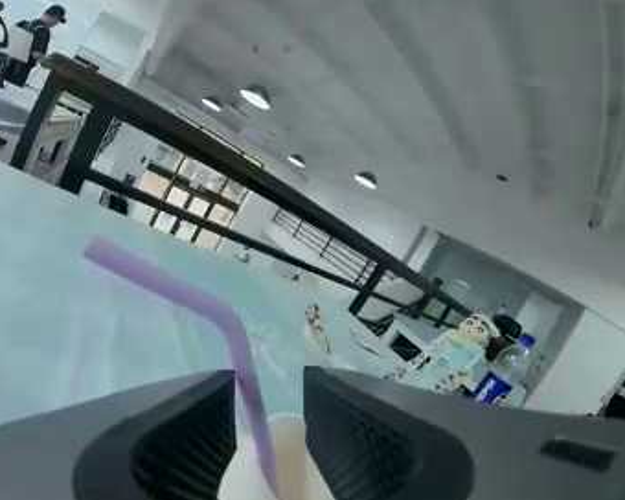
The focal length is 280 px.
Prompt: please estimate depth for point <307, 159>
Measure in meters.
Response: 7.824 meters

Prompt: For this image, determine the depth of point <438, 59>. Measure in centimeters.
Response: 312.2 centimeters

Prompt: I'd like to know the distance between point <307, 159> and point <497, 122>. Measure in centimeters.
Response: 517.8 centimeters

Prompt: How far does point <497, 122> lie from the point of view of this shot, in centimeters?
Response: 359.7 centimeters

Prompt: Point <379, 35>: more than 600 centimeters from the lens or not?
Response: no

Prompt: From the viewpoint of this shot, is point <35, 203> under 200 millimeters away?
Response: no

